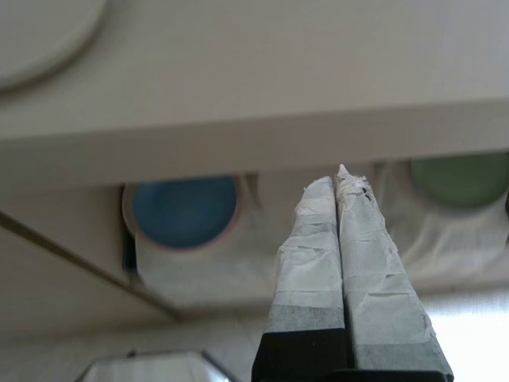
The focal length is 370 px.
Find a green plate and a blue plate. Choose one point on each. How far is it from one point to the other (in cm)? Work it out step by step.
Green plate: pixel (462, 178), depth ≈ 69.9 cm
Blue plate: pixel (183, 210), depth ≈ 69.3 cm
Offset in the image plane ≈ 53.4 cm
Depth offset = 69.9 − 69.3 = 0.6 cm
Distance = √(offset in the image plane² + depth offset²) = √(53.4² + 0.6²) = 53.4 cm
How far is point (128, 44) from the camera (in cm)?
31.2
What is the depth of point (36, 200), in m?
0.458
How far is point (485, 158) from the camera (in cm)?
70.6
